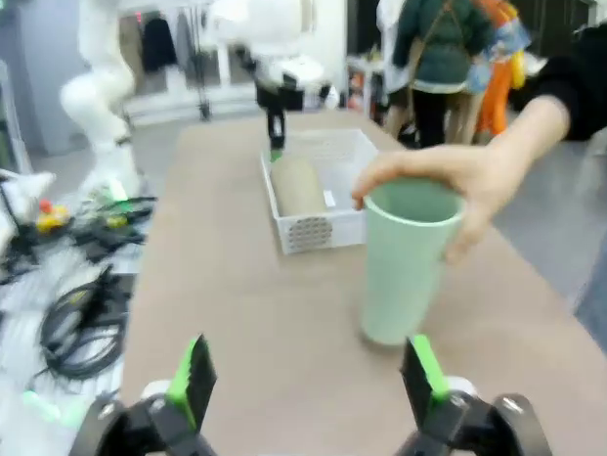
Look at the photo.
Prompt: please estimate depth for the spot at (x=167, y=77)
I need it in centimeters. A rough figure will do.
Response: 360 cm

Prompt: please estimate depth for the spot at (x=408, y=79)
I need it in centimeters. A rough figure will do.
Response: 205 cm

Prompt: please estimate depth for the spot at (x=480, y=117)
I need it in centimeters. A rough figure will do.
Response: 260 cm

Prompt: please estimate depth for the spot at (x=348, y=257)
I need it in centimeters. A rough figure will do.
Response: 51 cm

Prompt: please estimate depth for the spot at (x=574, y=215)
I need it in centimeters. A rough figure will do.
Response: 213 cm

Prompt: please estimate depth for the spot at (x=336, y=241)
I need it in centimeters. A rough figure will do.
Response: 53 cm

